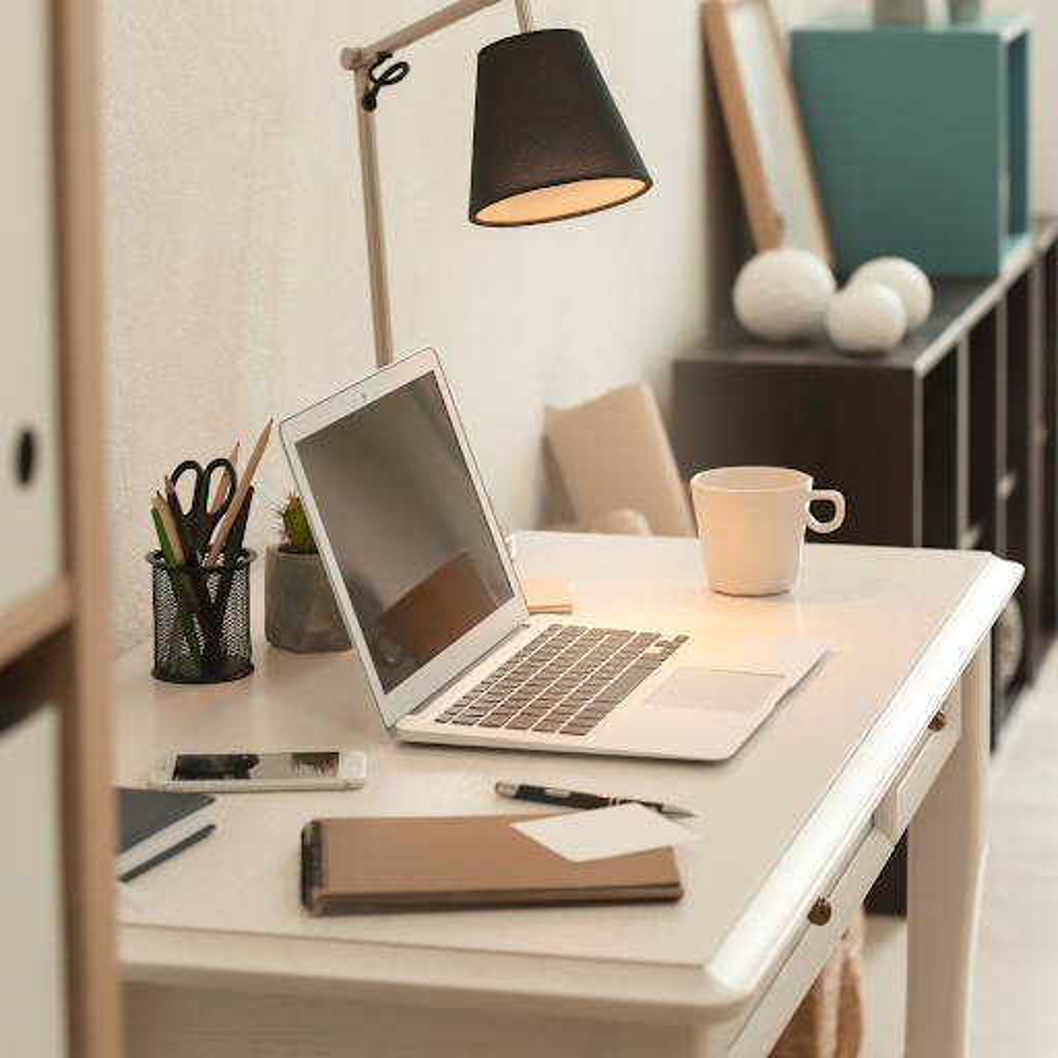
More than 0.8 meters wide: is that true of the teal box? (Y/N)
N
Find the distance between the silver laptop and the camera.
1.75 meters
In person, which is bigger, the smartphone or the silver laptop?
The silver laptop
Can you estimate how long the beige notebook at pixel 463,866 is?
0.21 meters
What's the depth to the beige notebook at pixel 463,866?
1.37 meters
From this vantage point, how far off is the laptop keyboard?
1.67 meters
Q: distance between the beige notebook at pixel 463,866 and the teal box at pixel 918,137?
2.16 meters
